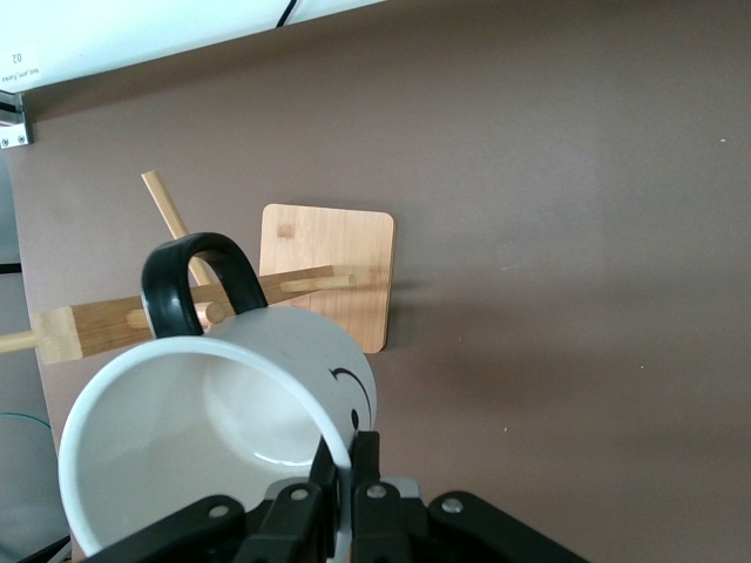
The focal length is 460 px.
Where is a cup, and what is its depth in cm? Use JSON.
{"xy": [196, 415], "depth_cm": 19.9}
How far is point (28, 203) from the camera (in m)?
0.641
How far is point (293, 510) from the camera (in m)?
0.110
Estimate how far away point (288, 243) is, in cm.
53.1
